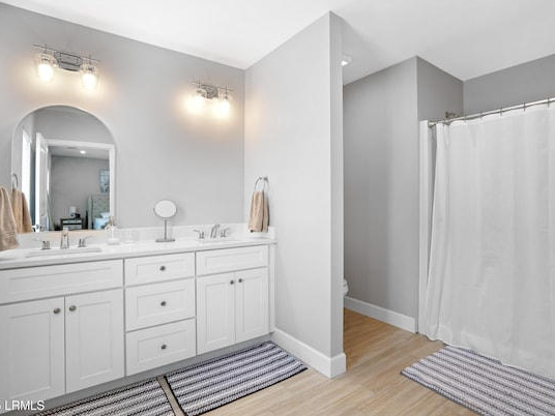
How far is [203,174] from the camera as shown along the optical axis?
3.01 m

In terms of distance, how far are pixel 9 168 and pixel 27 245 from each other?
535 millimetres

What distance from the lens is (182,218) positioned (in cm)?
290

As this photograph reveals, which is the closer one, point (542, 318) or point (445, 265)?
point (542, 318)

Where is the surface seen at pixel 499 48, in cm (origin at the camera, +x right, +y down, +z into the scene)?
(193, -139, 268)

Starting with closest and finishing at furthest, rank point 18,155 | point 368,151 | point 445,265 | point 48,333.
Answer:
point 48,333 → point 18,155 → point 445,265 → point 368,151

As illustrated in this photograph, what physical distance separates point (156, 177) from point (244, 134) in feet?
3.12

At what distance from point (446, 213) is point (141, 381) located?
2.67 metres

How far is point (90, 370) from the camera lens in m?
2.04

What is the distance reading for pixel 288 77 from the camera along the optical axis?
2.64 metres

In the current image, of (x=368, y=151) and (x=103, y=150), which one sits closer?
(x=103, y=150)

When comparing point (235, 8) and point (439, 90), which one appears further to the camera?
point (439, 90)

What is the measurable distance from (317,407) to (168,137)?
2338 mm

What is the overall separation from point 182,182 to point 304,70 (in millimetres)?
1410

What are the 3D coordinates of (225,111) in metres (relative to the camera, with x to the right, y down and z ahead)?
(-0.49, -0.93, 3.11)

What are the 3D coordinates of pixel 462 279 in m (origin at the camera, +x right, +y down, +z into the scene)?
(1.55, 0.60, 2.62)

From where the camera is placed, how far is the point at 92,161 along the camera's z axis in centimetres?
254

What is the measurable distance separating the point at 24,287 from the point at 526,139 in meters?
3.35

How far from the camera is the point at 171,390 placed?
2138 millimetres

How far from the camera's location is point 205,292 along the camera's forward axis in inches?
96.4

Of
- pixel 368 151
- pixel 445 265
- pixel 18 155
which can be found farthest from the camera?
pixel 368 151

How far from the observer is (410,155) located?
9.62 feet

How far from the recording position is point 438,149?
2.74 m
